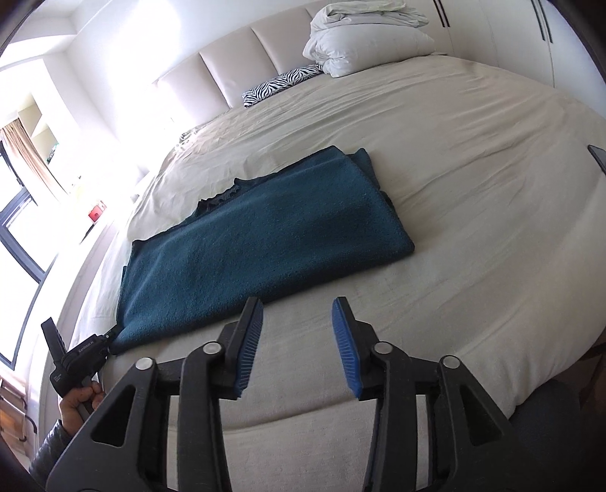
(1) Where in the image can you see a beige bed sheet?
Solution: (474, 197)
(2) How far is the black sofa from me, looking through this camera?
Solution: Not found
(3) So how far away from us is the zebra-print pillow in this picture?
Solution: 131.7 cm
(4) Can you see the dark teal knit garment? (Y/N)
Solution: Y
